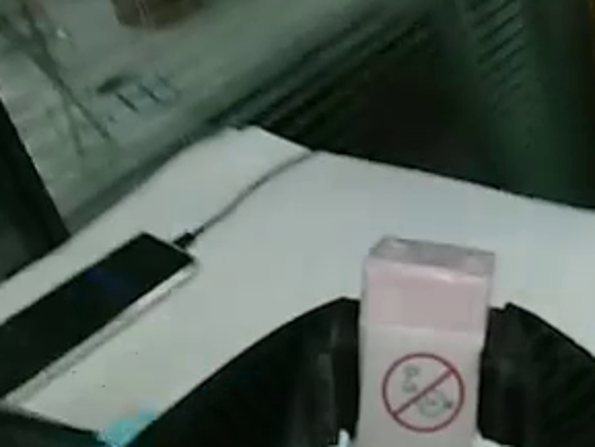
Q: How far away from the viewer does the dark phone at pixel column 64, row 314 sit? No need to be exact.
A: about 64 centimetres
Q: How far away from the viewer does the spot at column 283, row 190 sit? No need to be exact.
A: about 69 centimetres
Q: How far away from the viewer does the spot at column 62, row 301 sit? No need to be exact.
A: about 65 centimetres
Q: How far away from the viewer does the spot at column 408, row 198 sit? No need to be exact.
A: about 63 centimetres
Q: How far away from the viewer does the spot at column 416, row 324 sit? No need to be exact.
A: about 12 centimetres
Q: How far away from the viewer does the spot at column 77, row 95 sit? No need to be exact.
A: about 83 centimetres
